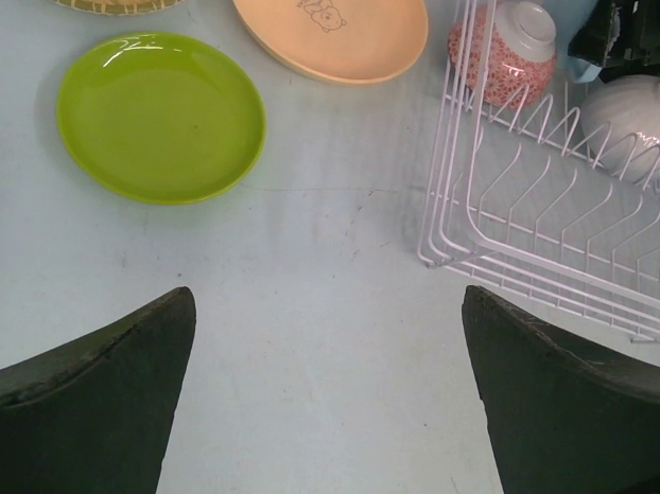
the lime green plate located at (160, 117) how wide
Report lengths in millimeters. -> Maybe 149 millimeters.
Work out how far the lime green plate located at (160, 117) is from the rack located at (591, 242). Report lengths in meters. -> Best guess: 0.430 meters.
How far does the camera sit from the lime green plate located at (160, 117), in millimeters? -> Around 357 millimeters.
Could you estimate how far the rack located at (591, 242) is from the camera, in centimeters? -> It's about 47.0 centimeters away.
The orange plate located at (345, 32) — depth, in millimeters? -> About 448 millimeters from the camera.
